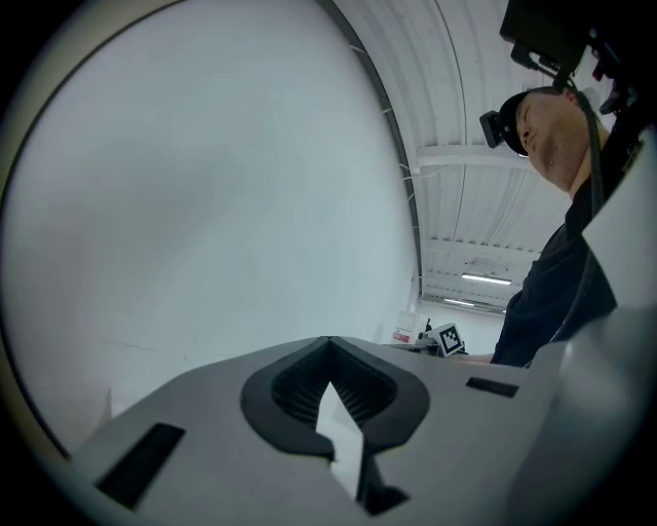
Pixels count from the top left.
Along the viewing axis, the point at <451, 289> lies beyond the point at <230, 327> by 4.60 meters.
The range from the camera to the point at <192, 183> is 0.24 meters.
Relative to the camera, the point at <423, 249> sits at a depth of 2.94 meters.
